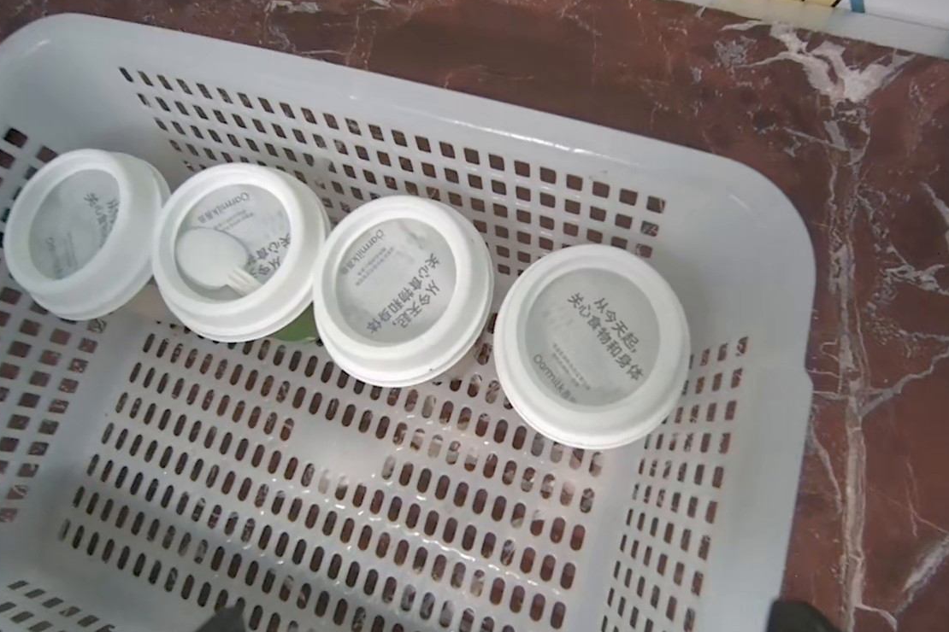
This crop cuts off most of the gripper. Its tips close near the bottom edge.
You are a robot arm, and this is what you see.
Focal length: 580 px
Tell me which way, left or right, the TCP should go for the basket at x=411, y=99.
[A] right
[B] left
B

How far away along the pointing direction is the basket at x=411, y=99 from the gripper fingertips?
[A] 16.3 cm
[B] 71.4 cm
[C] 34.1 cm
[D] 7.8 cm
A

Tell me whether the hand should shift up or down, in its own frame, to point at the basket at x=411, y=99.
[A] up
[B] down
A

